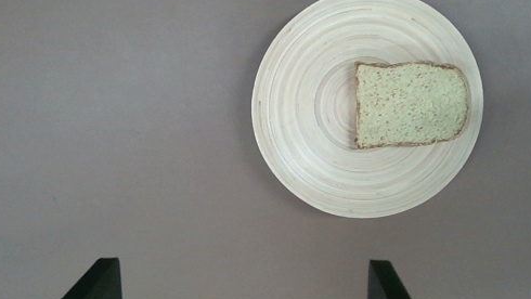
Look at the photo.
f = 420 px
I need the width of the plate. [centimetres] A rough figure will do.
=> Roughly 31 centimetres
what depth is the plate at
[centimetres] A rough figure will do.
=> Roughly 58 centimetres
